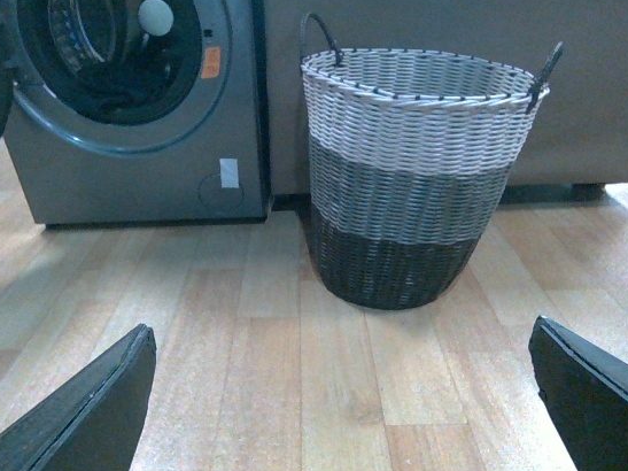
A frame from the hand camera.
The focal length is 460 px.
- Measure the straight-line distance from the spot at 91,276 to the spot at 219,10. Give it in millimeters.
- Straight line: 606mm.
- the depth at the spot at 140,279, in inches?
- Somewhere near 37.6in.
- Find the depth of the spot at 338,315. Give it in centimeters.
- 87.2cm from the camera.
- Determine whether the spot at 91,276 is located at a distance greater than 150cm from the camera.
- no
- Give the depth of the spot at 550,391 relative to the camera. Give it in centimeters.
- The spot at 550,391 sits about 9.3cm away.
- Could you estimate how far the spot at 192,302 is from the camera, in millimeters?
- Somewhere near 894mm.
